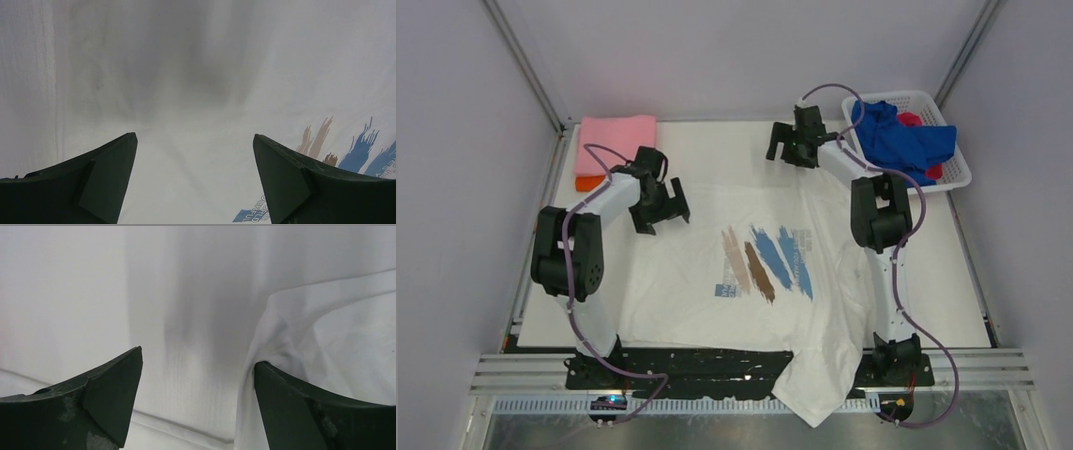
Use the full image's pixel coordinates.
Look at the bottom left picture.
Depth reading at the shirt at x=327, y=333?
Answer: Around 14.2 cm
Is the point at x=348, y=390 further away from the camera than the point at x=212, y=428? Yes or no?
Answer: No
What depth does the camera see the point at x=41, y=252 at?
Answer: Around 22.5 cm
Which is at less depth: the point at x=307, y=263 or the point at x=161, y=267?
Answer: The point at x=307, y=263
